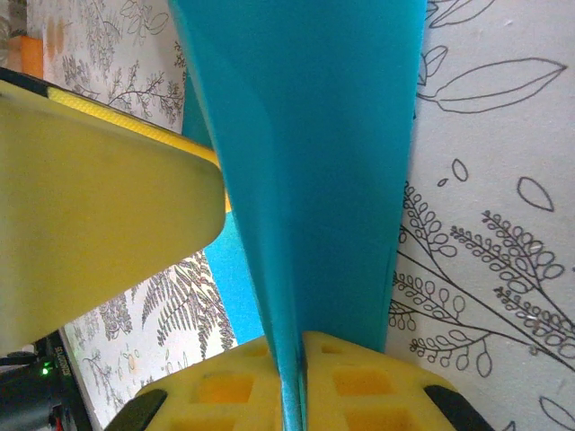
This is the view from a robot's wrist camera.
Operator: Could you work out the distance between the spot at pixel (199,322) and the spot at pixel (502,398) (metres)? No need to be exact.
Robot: Around 0.11 m
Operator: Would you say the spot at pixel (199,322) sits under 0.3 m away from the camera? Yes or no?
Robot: Yes
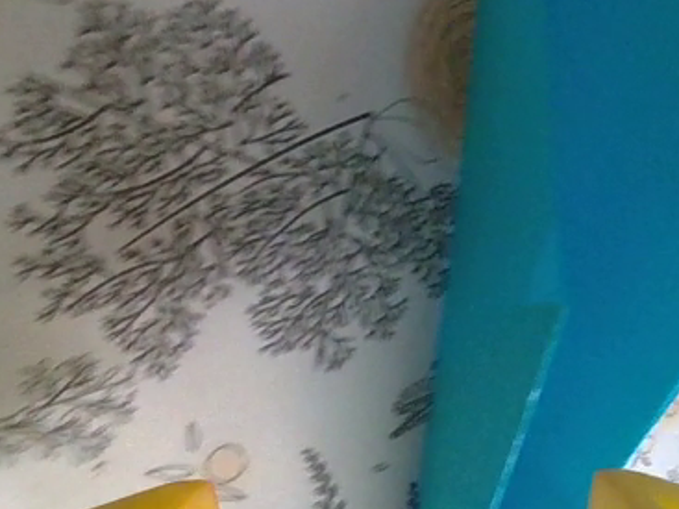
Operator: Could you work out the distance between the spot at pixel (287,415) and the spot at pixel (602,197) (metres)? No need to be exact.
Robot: Around 0.07 m
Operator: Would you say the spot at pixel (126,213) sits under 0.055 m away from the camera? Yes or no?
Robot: No
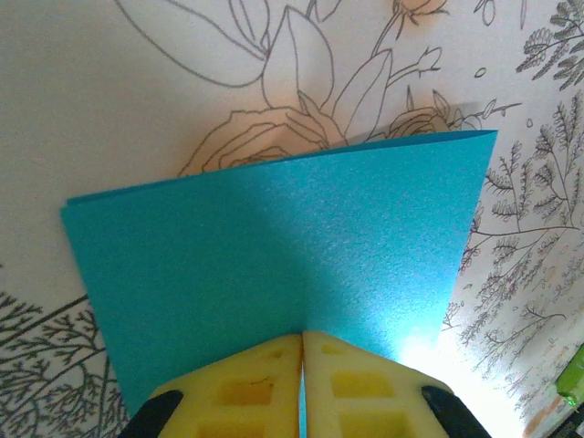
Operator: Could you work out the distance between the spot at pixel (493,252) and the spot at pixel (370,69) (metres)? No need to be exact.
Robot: Around 0.10 m
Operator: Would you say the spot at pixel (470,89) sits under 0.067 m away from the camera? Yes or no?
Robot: No
